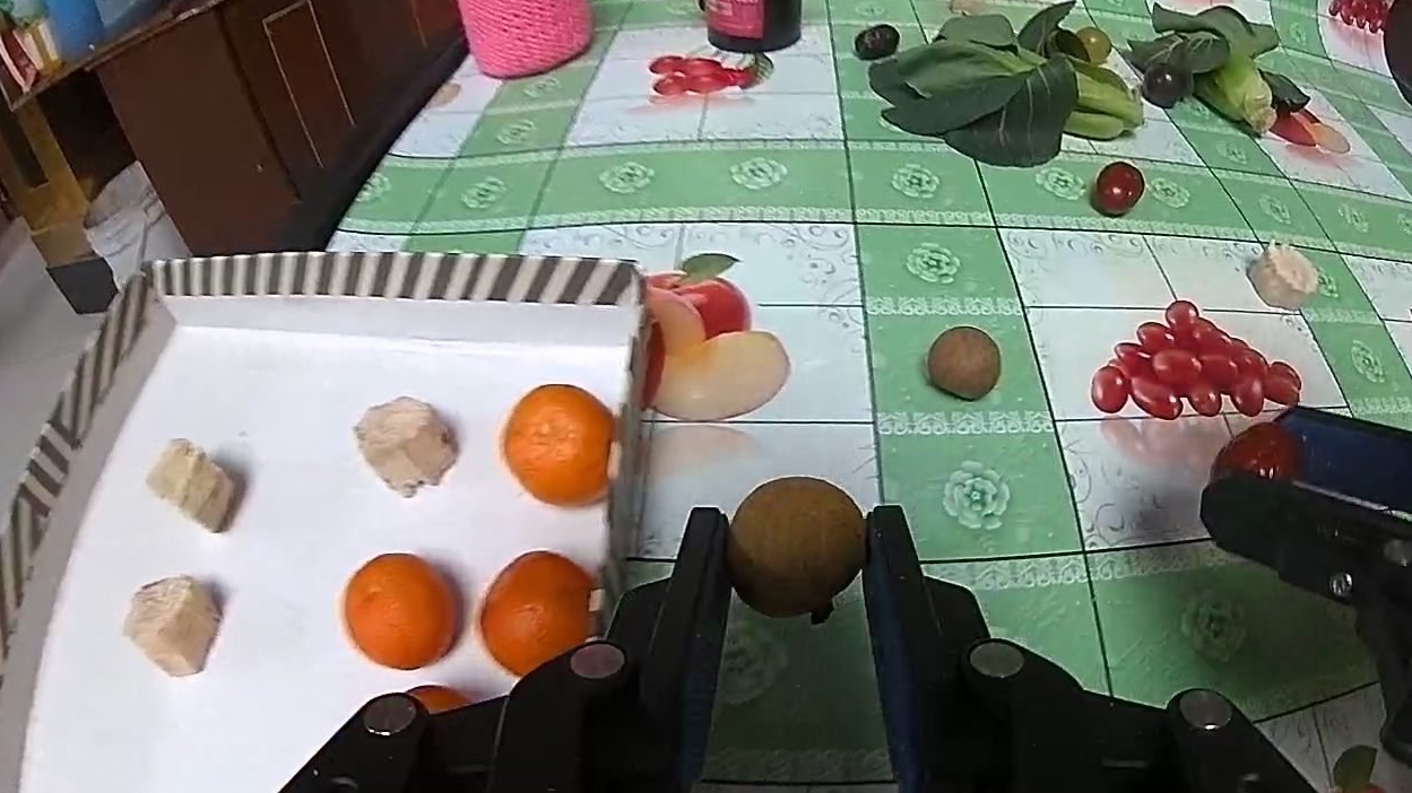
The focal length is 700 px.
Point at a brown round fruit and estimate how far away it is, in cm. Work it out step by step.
Pixel: (799, 532)
Endpoints: (788, 616), (804, 478)
Size in pixels = sqrt((804 - 788)^2 + (616 - 478)^2) = 139 px
True size: about 2.3 cm
Distance = focal length * true size / size in pixels = 700 * 2.3 / 139 = 11.6 cm
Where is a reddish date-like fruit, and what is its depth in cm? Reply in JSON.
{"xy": [1176, 368], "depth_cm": 22.3}
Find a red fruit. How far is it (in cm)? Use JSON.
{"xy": [1107, 384], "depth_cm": 21.9}
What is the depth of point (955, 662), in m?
0.080
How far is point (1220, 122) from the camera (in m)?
0.347
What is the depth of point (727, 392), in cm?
21.8
